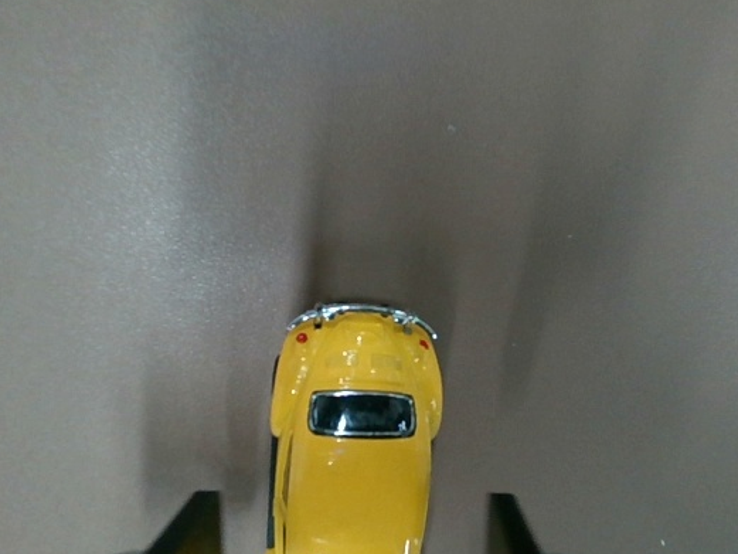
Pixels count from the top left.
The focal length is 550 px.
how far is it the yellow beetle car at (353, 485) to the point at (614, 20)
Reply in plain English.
In the real scene, the yellow beetle car at (353, 485) and the point at (614, 20) are separated by 14.3 centimetres, point to point.
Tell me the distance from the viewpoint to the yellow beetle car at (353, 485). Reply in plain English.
The range from the camera to the yellow beetle car at (353, 485) is 12.3 centimetres.
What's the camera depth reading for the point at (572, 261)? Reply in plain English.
Along the camera's viewing axis, the point at (572, 261) is 16.2 centimetres out.
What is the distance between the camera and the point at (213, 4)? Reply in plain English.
The point at (213, 4) lies at roughly 14.4 centimetres from the camera.
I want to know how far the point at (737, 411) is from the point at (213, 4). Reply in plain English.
Measured point to point, the point at (737, 411) and the point at (213, 4) are 20.0 centimetres apart.
